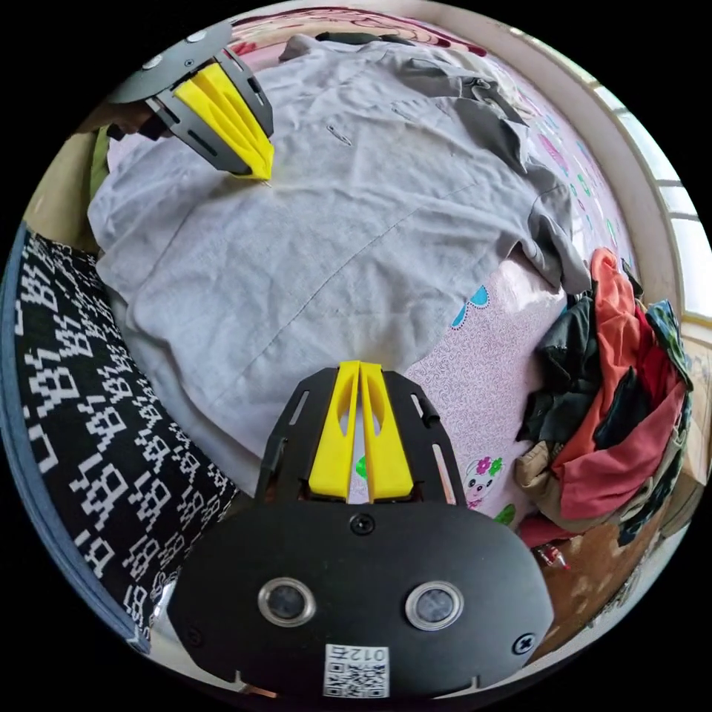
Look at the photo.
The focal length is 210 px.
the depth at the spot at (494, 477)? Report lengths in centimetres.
31.3
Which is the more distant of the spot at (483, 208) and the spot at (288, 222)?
spot at (483, 208)
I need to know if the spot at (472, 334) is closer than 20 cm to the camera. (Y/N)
N.
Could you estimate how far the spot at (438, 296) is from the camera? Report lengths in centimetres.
21.1
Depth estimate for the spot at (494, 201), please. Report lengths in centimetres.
21.8
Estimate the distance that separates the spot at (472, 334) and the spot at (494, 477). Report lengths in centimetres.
29.0
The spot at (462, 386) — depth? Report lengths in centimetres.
25.4
